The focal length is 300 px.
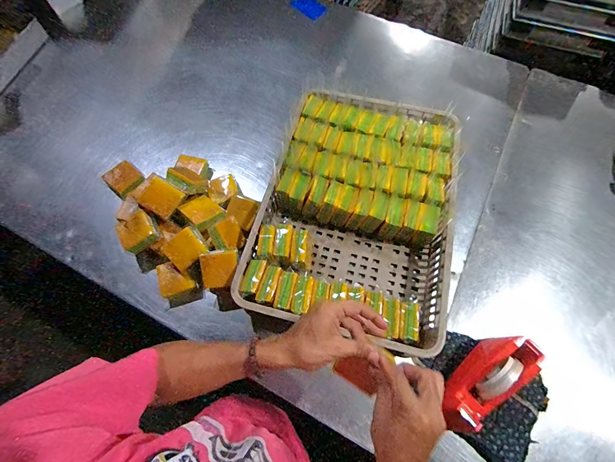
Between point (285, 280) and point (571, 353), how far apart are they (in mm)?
614

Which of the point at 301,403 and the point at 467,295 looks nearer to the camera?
the point at 301,403

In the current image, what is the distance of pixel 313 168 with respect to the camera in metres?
0.711

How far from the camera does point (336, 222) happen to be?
70.5cm

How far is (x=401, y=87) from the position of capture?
39.49 inches

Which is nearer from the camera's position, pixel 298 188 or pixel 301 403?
pixel 301 403

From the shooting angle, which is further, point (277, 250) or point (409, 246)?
point (409, 246)

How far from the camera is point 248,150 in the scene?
83.4 centimetres

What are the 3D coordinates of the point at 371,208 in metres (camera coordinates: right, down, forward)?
(0.142, -0.049, 0.665)

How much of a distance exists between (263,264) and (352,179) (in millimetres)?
283

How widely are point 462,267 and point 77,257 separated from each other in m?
0.877

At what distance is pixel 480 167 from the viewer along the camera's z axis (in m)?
0.836

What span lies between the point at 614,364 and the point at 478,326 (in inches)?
10.37

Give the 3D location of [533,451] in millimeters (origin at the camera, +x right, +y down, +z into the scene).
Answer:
(421, 410, 559)

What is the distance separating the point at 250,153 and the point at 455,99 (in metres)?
0.683

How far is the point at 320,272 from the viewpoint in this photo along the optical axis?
686mm

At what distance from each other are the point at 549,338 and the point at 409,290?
302 mm

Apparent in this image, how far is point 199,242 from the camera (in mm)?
632

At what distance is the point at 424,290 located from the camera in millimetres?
663

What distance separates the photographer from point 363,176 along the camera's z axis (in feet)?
2.301

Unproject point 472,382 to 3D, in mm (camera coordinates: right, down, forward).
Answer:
(292, 270, 533)
